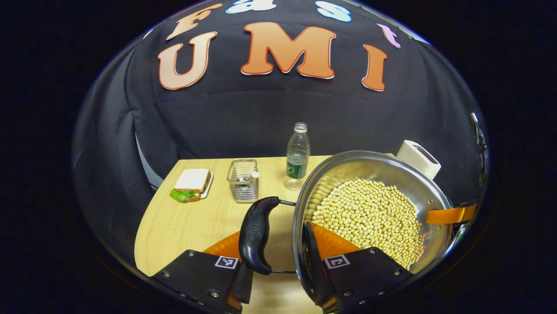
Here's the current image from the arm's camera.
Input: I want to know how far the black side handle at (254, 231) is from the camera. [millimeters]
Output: Around 94 mm.
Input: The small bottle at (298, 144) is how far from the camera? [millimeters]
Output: Roughly 325 mm.
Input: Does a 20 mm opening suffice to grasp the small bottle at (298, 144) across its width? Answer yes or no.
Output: no
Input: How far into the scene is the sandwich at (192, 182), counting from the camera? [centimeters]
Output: Depth: 36.8 cm.
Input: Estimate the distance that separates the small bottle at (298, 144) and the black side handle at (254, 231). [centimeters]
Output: 26.2 cm or so.
